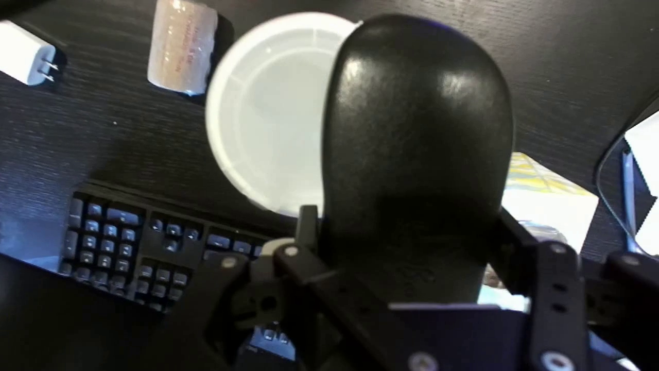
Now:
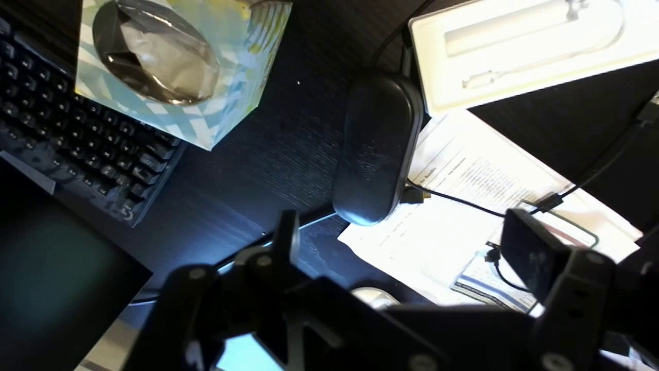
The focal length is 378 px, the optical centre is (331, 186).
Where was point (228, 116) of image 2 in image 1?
hidden
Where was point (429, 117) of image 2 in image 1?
[658, 198]
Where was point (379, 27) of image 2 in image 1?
[599, 145]
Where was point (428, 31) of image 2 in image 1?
[646, 134]
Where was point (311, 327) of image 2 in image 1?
on the gripper
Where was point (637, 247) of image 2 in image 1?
out of view
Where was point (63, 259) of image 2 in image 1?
out of view
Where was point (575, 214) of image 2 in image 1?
out of view
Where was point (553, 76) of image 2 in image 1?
out of view
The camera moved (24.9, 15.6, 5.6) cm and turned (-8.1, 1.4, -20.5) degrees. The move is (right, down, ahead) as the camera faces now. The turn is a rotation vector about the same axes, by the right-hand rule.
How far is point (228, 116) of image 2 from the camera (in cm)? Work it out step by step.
Match in image 1: hidden, so can't triangulate
Depth by eye ≈ 30.5 cm
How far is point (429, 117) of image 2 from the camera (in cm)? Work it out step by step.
Match in image 1: (658, 198)
Lens distortion: small
Corrected for the turn = (658, 198) rotated by (8.1, -1.4, 20.5) degrees = (623, 254)
Disparity in x = 623 - 429 = 194 px
Pixels from centre = 623 - 331 = 292 px
Depth = (focal length · move right - pixels from centre · move ahead) / disparity = (378 · 24.9 - 292 · 5.6) / 194 = (9412.2 - 1635.2) / 194 = 7777 / 194 = 40.1 cm
